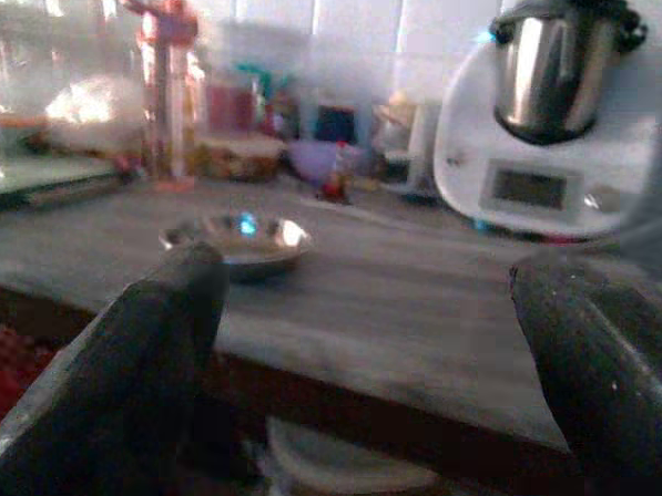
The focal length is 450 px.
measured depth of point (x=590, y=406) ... 7.0 centimetres
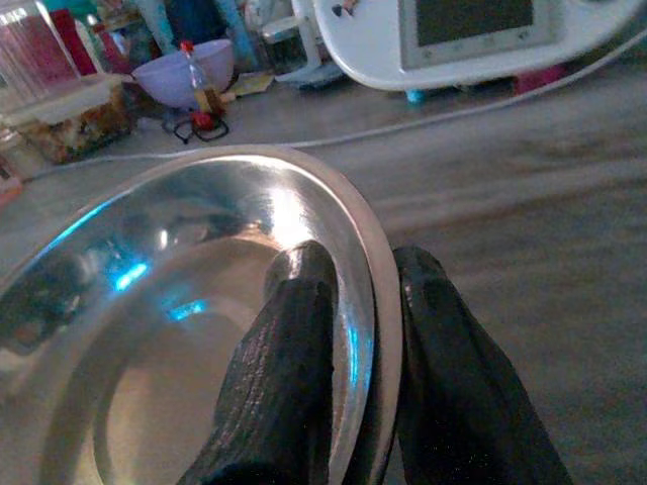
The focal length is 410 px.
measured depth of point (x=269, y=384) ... 5.9 centimetres
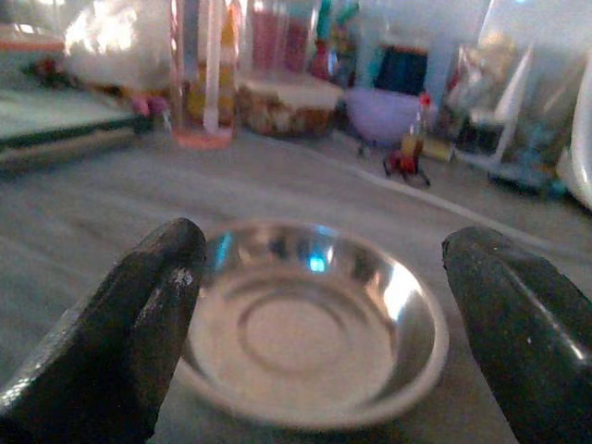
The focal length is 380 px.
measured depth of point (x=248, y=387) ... 16.0 centimetres
